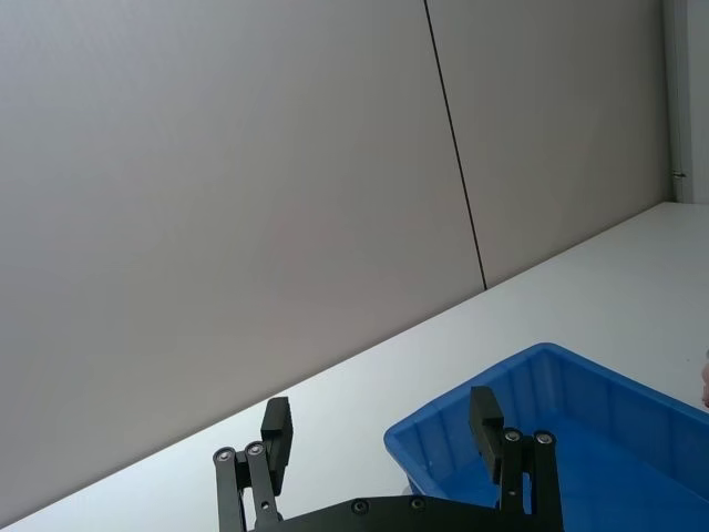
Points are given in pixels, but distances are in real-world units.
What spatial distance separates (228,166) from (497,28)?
414 millimetres

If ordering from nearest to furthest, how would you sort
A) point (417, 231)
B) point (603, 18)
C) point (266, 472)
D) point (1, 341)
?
point (266, 472) → point (1, 341) → point (417, 231) → point (603, 18)

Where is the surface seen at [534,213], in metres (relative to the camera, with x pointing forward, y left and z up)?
(0.685, -0.280, 0.072)

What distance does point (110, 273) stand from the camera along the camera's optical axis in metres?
0.462

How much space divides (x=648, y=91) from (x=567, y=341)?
0.497 meters

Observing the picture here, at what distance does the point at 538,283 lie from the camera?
0.644 metres

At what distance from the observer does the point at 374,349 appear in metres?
0.589

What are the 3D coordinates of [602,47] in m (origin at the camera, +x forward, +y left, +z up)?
(0.666, -0.379, 0.327)

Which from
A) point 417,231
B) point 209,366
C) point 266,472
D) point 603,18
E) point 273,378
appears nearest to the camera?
point 266,472

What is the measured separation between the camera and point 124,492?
0.452 metres

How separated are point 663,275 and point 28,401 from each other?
764mm

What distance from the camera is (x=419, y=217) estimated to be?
1.989 ft

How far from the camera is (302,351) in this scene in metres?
0.571

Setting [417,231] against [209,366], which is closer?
[209,366]

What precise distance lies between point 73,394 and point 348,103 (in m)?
0.454

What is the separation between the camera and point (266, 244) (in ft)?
1.730

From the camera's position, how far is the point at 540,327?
0.538m

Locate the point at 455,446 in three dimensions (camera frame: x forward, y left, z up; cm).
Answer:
(35.5, -8.1, -15.3)

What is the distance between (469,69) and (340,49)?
0.187 meters

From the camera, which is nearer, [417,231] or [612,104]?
[417,231]

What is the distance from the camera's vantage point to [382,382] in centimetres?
51.9

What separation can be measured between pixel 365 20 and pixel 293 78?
11.8 centimetres

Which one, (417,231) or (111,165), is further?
(417,231)
